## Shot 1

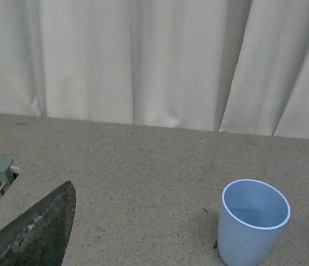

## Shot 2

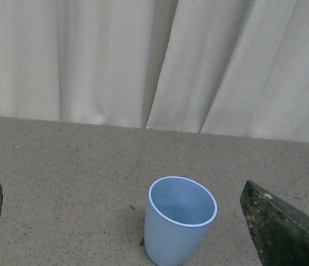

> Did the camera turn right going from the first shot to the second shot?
yes
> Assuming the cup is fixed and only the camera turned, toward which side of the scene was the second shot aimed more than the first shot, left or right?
right
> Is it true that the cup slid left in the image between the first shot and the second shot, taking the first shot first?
yes
